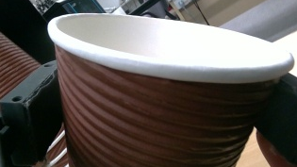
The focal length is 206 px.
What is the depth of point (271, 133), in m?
0.073
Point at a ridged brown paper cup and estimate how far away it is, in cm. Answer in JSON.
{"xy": [165, 100], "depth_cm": 5.0}
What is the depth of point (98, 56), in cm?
4.9
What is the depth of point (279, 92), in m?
0.070
